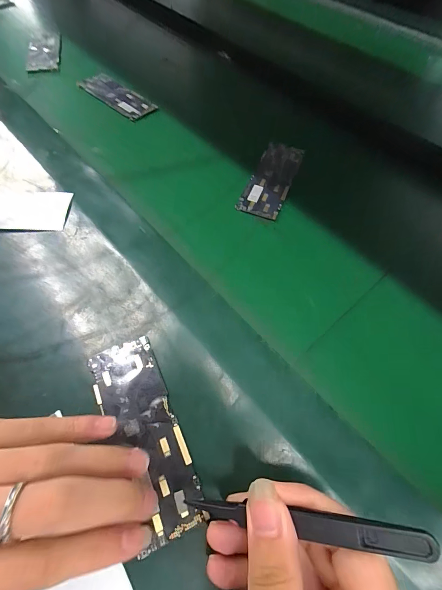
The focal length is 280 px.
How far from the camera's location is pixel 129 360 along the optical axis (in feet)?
0.688

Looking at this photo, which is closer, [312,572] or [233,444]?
[312,572]

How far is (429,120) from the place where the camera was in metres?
0.547

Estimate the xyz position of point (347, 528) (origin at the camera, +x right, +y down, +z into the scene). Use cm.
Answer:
(5.4, 9.9, 11.7)

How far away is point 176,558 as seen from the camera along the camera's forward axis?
16.2 centimetres

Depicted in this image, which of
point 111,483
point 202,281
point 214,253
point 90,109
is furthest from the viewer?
point 90,109

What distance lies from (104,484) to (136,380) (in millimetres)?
73

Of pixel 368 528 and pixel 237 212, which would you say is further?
pixel 237 212

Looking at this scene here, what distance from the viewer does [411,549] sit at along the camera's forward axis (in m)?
0.107

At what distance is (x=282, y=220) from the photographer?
0.290m

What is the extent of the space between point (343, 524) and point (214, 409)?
0.098 m

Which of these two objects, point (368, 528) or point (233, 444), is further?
point (233, 444)

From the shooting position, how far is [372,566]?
0.358 feet

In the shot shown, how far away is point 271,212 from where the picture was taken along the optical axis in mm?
295

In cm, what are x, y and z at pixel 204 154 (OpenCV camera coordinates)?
(-2.1, -17.4, 35.5)

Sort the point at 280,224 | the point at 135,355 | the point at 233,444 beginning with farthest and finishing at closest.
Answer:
the point at 280,224
the point at 135,355
the point at 233,444

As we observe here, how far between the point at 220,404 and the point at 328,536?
0.096 metres

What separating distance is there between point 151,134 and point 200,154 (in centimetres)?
7.7

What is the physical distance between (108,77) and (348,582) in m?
0.549

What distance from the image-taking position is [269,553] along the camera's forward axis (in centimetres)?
11.6

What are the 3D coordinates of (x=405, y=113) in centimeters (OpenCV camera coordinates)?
(35.9, -35.2, 54.4)

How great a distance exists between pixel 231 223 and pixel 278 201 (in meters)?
0.054

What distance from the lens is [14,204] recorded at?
0.348 metres
